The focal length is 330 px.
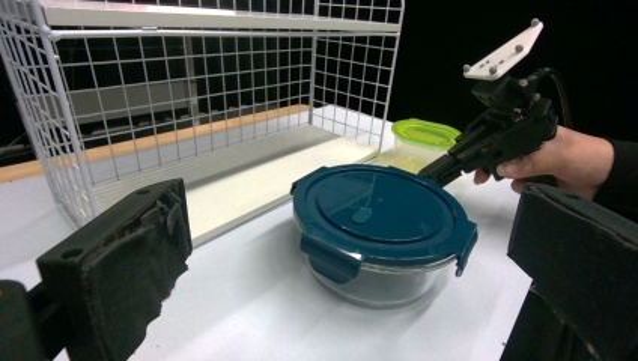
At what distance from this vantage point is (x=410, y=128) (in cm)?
49.2

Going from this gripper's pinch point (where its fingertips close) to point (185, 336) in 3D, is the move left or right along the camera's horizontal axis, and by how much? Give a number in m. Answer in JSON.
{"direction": "left", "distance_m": 0.105}

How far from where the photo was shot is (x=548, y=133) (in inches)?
11.71

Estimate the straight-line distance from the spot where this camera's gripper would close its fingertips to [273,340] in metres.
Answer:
0.167

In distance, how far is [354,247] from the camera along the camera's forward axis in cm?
23.1

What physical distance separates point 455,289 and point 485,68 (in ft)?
0.678

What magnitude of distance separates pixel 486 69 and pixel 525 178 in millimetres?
130

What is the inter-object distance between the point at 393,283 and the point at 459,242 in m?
0.069

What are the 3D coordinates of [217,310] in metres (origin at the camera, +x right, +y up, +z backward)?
(-0.079, -0.101, -0.253)

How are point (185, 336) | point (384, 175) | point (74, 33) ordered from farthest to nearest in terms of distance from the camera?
point (384, 175) > point (185, 336) > point (74, 33)

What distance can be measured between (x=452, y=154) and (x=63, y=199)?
39.8 cm

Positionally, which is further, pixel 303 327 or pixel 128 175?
pixel 128 175

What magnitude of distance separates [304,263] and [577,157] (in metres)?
0.279

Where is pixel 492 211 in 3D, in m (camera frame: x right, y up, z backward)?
(0.222, -0.039, -0.415)

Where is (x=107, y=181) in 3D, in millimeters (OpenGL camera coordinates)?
(-246, 0, -377)

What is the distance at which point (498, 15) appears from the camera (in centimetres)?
96.4

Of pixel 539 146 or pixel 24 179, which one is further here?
pixel 24 179

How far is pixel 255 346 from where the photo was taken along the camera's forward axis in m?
0.229

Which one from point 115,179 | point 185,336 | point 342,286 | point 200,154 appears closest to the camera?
point 185,336

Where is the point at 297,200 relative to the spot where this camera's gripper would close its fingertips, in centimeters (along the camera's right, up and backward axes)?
(-2.8, -0.9, -16.2)

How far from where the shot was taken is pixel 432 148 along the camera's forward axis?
435mm

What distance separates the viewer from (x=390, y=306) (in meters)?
0.270

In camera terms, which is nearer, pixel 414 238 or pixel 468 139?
pixel 414 238

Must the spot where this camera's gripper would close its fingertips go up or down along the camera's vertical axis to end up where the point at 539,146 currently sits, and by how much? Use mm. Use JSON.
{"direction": "up", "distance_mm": 40}

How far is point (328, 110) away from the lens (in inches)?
28.03

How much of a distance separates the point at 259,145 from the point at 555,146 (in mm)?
373

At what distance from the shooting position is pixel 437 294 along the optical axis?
285 millimetres
